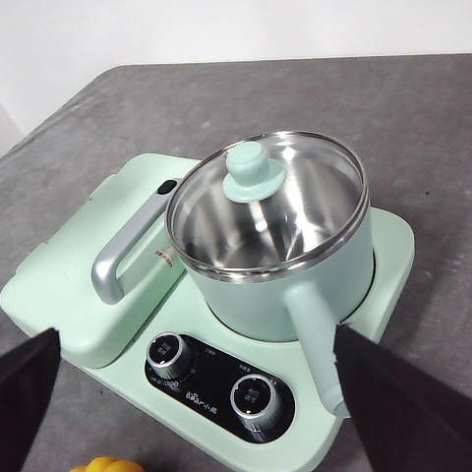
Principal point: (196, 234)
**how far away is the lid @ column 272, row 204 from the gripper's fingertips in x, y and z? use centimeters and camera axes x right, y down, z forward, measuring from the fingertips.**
(5.5, -5.2, 20.5)

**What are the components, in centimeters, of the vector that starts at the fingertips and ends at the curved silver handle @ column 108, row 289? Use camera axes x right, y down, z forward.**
(-7.8, 1.9, 26.6)

